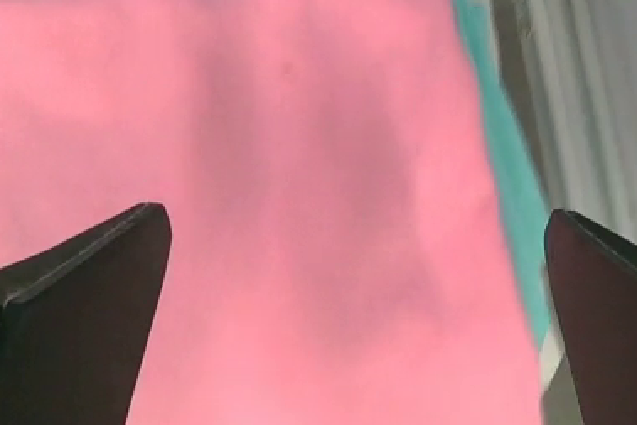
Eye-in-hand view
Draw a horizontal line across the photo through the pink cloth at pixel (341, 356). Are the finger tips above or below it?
Above.
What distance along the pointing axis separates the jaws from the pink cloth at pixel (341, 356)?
~18 mm.
